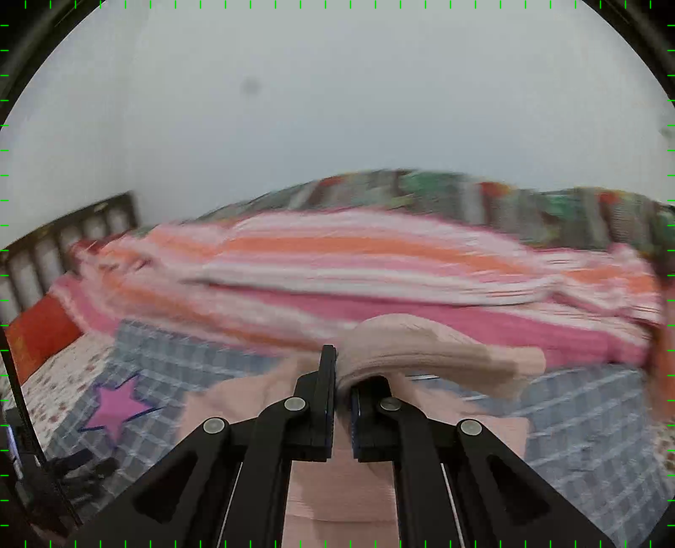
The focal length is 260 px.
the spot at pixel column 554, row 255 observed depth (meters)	0.304
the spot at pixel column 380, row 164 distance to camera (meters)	0.469
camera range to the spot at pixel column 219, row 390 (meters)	0.305
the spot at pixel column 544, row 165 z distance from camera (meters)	0.343
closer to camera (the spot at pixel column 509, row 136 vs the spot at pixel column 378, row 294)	spot at pixel column 378, row 294
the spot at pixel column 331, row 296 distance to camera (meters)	0.326
